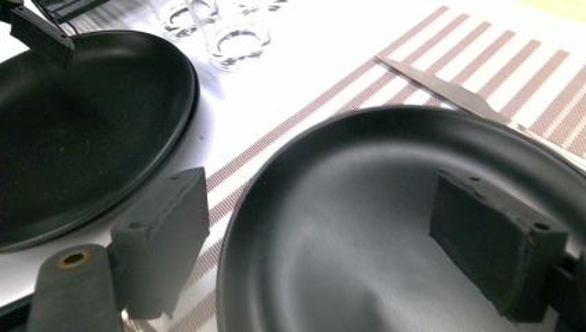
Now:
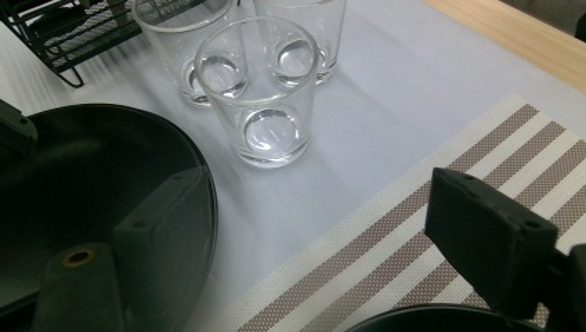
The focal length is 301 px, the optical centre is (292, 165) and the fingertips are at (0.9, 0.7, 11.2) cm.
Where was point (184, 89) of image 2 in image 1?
[167, 25]
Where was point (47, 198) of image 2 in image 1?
[60, 101]
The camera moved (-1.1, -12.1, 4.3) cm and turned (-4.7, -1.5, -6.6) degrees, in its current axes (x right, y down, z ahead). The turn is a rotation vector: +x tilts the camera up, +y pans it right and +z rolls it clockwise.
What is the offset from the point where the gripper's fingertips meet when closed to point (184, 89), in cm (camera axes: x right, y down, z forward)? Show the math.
In image 1: (167, 25)
Lens distortion: small
Without the rotation = (167, 25) rotated by (4.7, 1.5, 6.6) degrees = (190, -18)
Shift in y = -18 - 89 = -107 px
Pixels from centre = -18 - 165 = -183 px
Depth = (focal length × move down - pixels from centre × move ahead) / shift = (301 × (-12.1) - (-183) × 4.3) / (-107) = (-3642.1 - (-786.9)) / (-107) = -2855.2 / (-107) = 26.7 cm
Right of the camera = (x - centre x) × depth / focal length = (184 - 292) × 26.7 / 301 = -9.6 cm
Down from the camera = (y - centre y) × depth / focal length = (89 - 165) × 26.7 / 301 = -6.7 cm
From the fingertips = (right, down, depth) - fingertips = (-9.6, -6.7, 26.7) - (0.9, 0.7, 11.2) = (-10.5, -7.4, 15.5) cm
Between the fingers? no
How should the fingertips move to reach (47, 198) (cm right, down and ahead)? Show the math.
In image 1: (60, 101)
Lens distortion: small
Without the rotation = (60, 101) rotated by (4.7, 1.5, 6.6) degrees = (77, 50)
Shift in y = 50 - 198 = -148 px
Pixels from centre = 50 - 165 = -115 px
Depth = (focal length × move down - pixels from centre × move ahead) / shift = (301 × (-12.1) - (-115) × 4.3) / (-148) = (-3642.1 - (-494.5)) / (-148) = -3147.6 / (-148) = 21.3 cm
Right of the camera ≈ -17.5 cm
Down from the camera ≈ 2.4 cm
From the fingertips = (right, down, depth) - fingertips = (-17.5, 2.4, 21.3) - (0.9, 0.7, 11.2) = (-18.4, 1.7, 10.1) cm
Between the fingers? no
